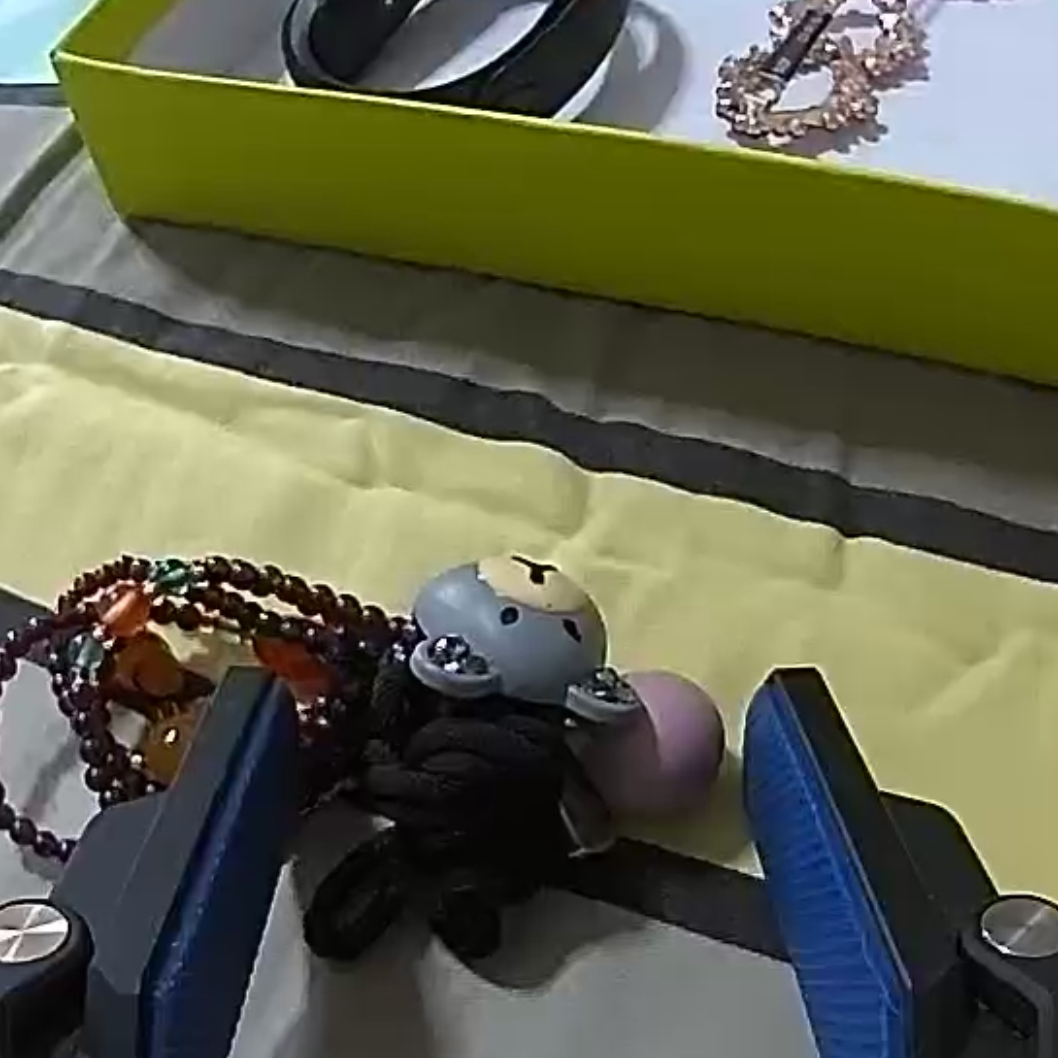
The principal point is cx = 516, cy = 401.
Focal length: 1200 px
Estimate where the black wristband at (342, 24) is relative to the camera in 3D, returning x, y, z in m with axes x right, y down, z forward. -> (-0.029, -0.066, 0.199)
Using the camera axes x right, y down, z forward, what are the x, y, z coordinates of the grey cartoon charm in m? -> (0.000, 0.022, 0.116)
